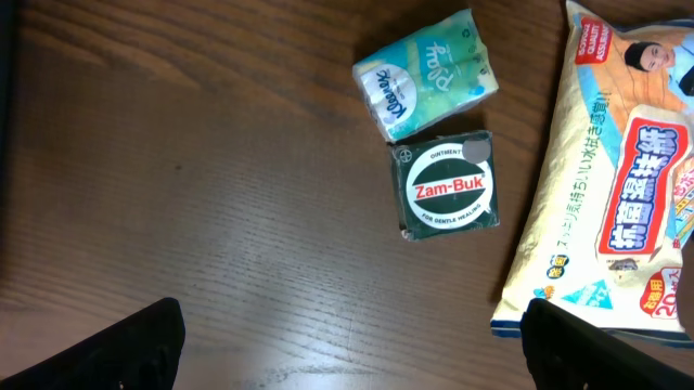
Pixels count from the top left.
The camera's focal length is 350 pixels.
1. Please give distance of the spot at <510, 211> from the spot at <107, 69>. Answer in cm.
Roughly 29.1 centimetres.
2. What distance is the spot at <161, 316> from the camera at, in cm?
Estimated at 8.7 centimetres.
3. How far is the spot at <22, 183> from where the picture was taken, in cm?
Maybe 23.9 centimetres.
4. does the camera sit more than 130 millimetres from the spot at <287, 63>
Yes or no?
yes
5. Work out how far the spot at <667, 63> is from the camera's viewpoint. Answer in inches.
It's about 7.7 inches away.
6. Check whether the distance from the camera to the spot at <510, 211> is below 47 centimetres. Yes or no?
yes
